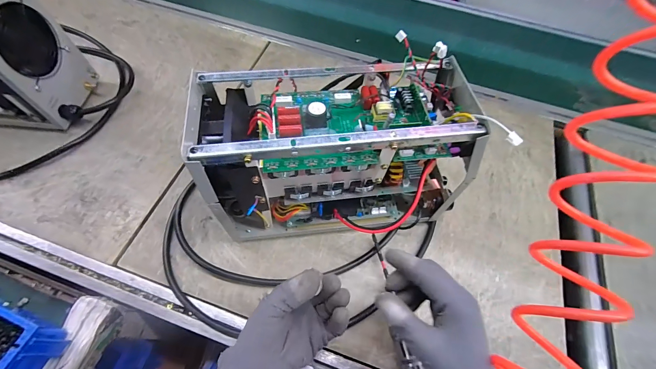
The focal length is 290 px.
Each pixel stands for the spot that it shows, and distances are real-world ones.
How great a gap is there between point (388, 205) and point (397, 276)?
0.207m

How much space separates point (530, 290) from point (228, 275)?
19.34 inches

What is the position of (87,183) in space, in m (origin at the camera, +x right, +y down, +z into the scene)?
(-0.433, -0.001, 0.524)

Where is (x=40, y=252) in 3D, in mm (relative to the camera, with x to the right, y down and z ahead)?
(-472, 111, 477)

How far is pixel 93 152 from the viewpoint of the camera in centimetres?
55.3

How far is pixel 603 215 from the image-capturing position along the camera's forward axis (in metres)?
0.548

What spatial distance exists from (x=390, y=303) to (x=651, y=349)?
47.7cm

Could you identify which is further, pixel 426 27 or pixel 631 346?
pixel 426 27

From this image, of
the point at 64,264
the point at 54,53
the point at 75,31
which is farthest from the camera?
the point at 75,31

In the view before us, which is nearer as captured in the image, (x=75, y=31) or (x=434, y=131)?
(x=434, y=131)

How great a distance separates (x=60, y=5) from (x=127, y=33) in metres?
0.234

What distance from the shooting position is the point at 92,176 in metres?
0.532

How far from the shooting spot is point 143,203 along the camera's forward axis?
1.677 ft

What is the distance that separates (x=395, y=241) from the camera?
1.671ft

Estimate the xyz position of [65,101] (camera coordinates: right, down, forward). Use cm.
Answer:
(-50.1, -15.8, 55.4)

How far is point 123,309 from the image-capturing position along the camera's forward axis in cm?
42.1

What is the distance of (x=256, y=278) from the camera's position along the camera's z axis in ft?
1.520

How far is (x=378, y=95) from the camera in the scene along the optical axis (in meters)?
0.390

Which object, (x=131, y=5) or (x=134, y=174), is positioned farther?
(x=131, y=5)

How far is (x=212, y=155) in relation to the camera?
29.8 cm

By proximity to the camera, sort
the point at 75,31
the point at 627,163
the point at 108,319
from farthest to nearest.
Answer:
the point at 75,31 → the point at 108,319 → the point at 627,163

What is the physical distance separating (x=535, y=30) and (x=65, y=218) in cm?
115.3

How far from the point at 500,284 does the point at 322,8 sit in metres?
0.802
